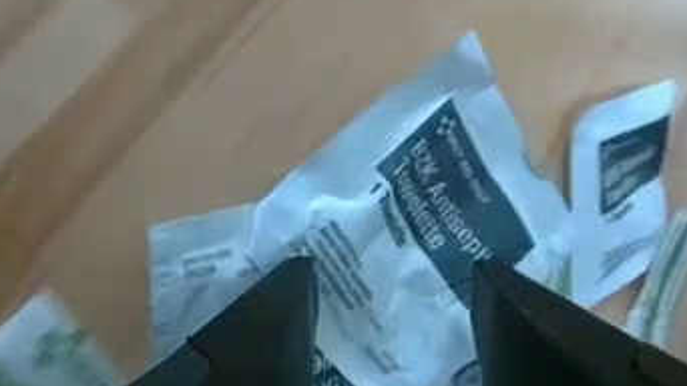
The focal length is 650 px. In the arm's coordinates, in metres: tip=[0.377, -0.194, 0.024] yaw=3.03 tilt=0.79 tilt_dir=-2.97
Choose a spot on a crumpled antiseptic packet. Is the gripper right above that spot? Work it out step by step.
Crumpled antiseptic packet: pixel (448, 194)
Going straight down, the gripper lands at: (361, 280)
Error right in the picture ~ 0.024 m
Error up in the picture ~ 0.013 m
Picture right, in the arm's axes = (cos(yaw), sin(yaw)) = (cos(3.03), sin(3.03)) = (-0.994, 0.111)
Picture up, in the arm's axes = (-sin(yaw), cos(yaw)) = (-0.111, -0.994)
Move = error right * picture right + error up * picture up = 0.024 * (-0.994, 0.111) + 0.013 * (-0.111, -0.994) = (-0.025, -0.010) m
Target = tip + move = (0.377, -0.194) + (-0.025, -0.010) = (0.352, -0.204) m
Length of the move = sqrt((-0.025)**2 + (-0.010)**2) = 0.027 m
Lined up (within 0.02 m)? 0.027 >= 0.02, so no
